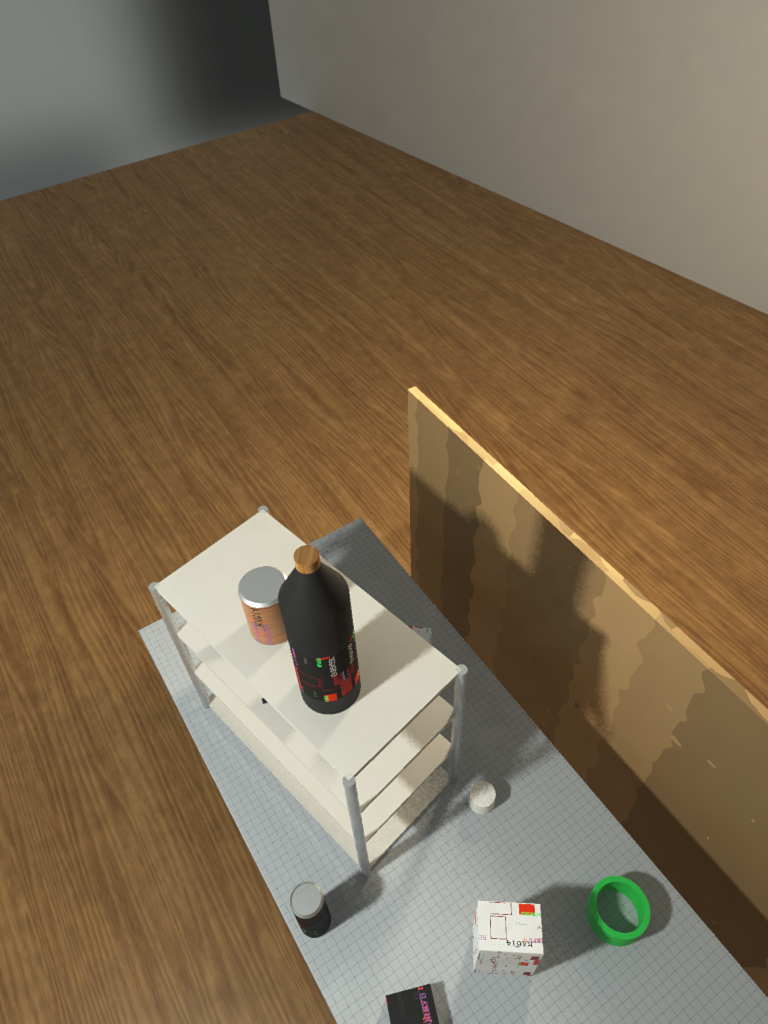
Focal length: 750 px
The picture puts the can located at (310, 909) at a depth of 1.16 m.
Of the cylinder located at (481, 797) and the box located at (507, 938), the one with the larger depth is the cylinder.
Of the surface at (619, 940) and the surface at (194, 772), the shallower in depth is the surface at (619, 940).
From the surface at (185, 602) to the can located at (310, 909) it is 0.51 m.
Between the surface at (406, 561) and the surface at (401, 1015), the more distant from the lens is the surface at (406, 561).
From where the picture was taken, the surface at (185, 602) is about 1.21 m away.
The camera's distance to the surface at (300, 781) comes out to 1.28 m.
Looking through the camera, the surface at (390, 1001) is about 1.16 m away.
